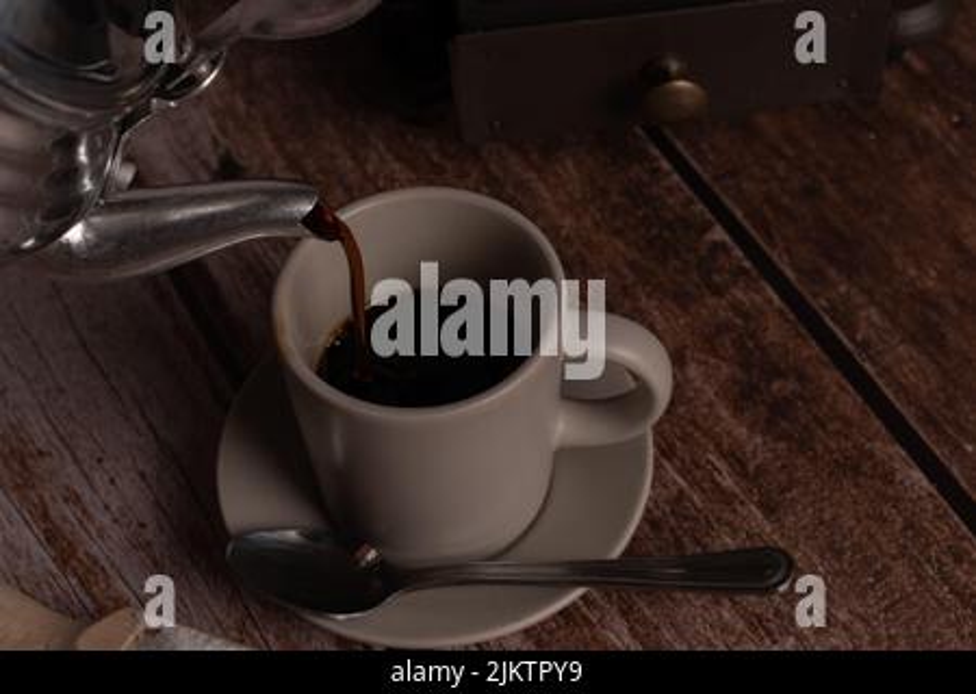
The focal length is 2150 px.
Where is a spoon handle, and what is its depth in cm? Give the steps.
Location: (627, 573)
Edges: (402, 577), (792, 569)
Size in pixels = sqrt((792 - 402)**2 + (577 - 569)**2) = 390 px
Real size ~ 10.0 cm
Depth = focal length * real size / size in pixels = 2150 * 10.0 / 390 = 55.1 cm
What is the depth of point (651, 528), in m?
0.578
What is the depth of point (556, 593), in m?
0.553
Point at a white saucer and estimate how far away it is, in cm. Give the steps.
Location: (434, 614)
Edges: (217, 484), (621, 549)
Size in pixels = sqrt((621 - 217)**2 + (549 - 484)**2) = 409 px
Real size ~ 10.9 cm
Depth = focal length * real size / size in pixels = 2150 * 10.9 / 409 = 57.3 cm
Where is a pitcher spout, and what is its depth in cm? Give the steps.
Location: (174, 228)
Edges: (31, 259), (317, 196)
Size in pixels = sqrt((317 - 31)**2 + (259 - 196)**2) = 293 px
Real size ~ 7.0 cm
Depth = focal length * real size / size in pixels = 2150 * 7.0 / 293 = 51.4 cm
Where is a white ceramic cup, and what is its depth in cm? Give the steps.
Location: (460, 441)
Edges: (369, 198), (508, 545)
Size in pixels = sqrt((508 - 369)**2 + (545 - 198)**2) = 374 px
Real size ~ 9.5 cm
Depth = focal length * real size / size in pixels = 2150 * 9.5 / 374 = 54.6 cm
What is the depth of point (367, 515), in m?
0.551
